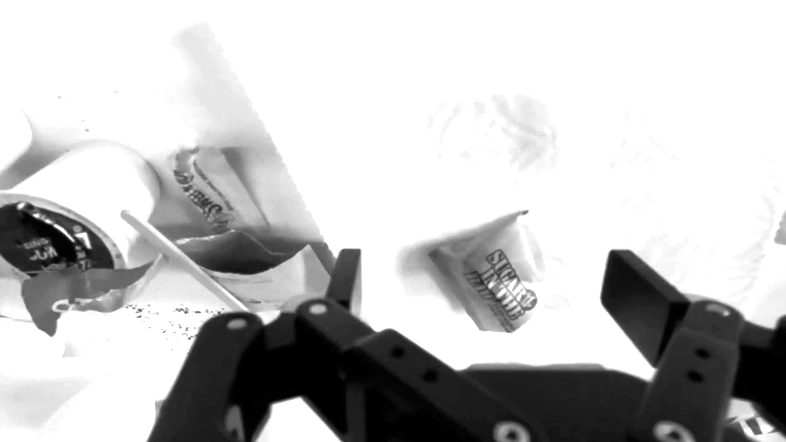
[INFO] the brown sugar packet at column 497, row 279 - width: 43 mm
